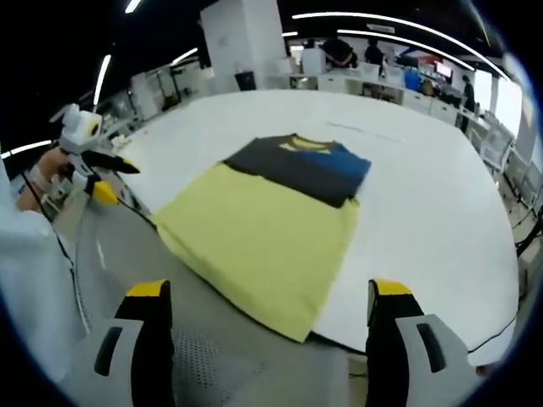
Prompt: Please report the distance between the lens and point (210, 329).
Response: It's about 18.1 cm away.

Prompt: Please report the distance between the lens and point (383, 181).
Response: It's about 32.1 cm away.

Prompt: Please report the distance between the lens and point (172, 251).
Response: It's about 27.8 cm away.

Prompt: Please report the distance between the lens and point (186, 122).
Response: It's about 91.2 cm away.

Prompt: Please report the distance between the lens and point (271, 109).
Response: It's about 76.4 cm away.

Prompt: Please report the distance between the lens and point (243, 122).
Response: It's about 67.9 cm away.

